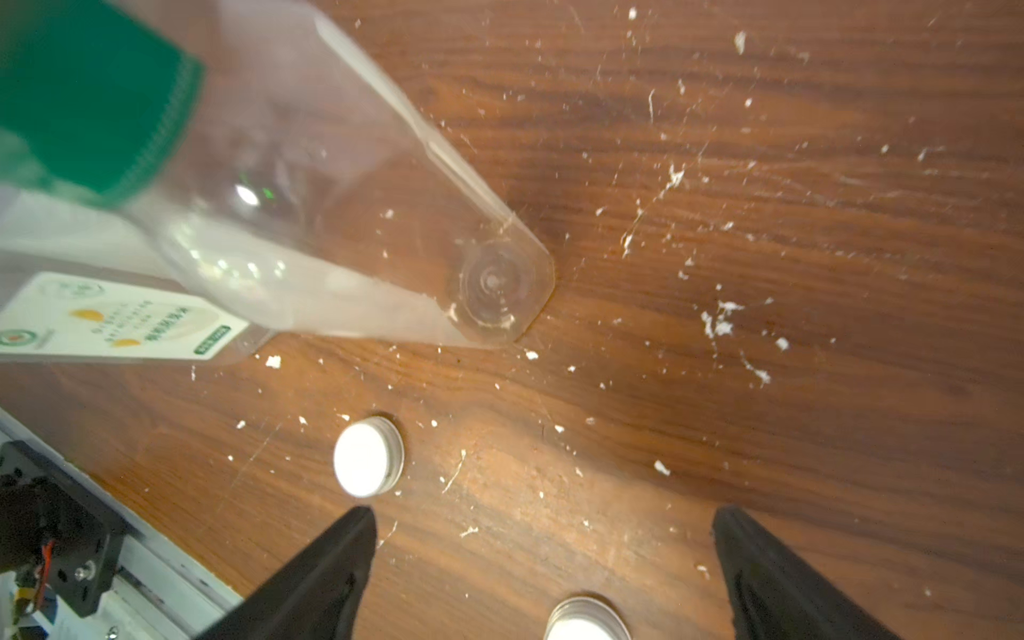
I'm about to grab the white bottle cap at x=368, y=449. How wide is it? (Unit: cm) 4.1
